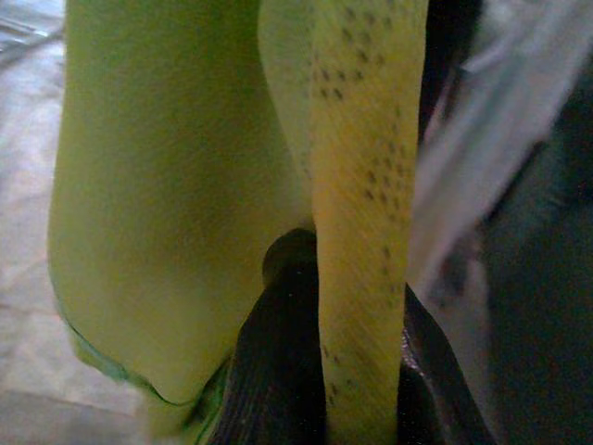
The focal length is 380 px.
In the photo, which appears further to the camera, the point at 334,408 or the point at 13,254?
the point at 13,254

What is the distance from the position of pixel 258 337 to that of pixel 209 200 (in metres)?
0.04

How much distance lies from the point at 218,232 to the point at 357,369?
47 millimetres

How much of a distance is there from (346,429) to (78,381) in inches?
31.45

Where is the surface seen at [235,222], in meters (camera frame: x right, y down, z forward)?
(-0.014, 0.001, 0.086)

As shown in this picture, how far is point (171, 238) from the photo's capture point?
87 mm

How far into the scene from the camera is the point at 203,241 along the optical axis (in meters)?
0.09

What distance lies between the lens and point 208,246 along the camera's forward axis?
0.293ft

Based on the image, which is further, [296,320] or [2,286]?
[2,286]

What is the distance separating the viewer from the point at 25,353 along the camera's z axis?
2.356 ft

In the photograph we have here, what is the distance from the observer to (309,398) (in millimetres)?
55

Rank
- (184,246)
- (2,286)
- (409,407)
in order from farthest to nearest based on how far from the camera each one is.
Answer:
(2,286) → (184,246) → (409,407)

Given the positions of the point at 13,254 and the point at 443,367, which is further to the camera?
the point at 13,254

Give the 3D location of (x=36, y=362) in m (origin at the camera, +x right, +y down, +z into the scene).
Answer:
(-0.493, 0.269, 0.708)

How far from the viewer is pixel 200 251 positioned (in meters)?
0.09

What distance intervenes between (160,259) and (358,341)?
0.06 metres

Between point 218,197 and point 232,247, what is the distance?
0.01m

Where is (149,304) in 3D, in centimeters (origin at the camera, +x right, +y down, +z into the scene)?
(-3.9, 2.3, 10.0)

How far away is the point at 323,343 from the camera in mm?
56

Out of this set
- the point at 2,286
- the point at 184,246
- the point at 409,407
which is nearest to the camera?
the point at 409,407

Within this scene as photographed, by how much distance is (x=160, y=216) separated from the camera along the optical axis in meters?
0.08

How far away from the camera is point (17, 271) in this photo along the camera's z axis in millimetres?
822
